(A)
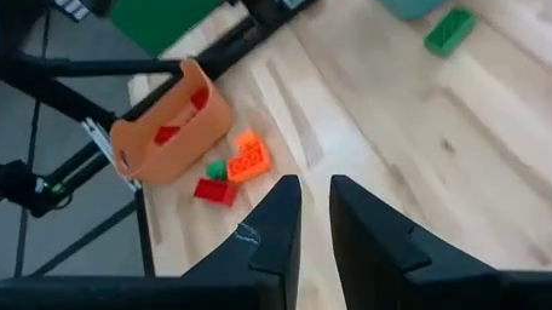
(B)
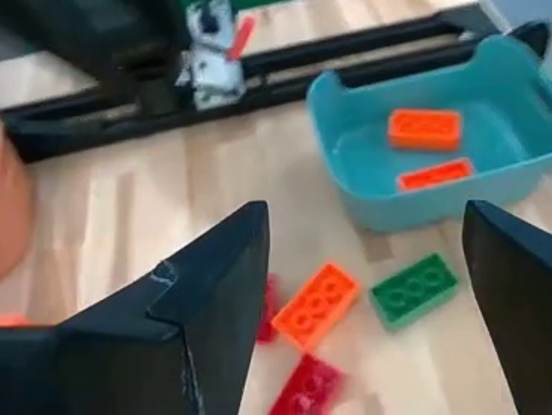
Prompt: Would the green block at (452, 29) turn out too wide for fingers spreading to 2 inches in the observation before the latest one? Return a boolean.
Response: False

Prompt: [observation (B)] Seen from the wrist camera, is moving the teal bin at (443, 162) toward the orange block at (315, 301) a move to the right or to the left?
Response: Left.

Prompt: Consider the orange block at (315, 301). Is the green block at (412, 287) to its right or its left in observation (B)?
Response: Right.

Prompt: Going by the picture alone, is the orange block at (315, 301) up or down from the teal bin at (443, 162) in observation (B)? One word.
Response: Down.

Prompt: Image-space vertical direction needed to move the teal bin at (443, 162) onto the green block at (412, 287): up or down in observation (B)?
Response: Down.

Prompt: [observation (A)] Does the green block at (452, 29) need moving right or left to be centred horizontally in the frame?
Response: Left.

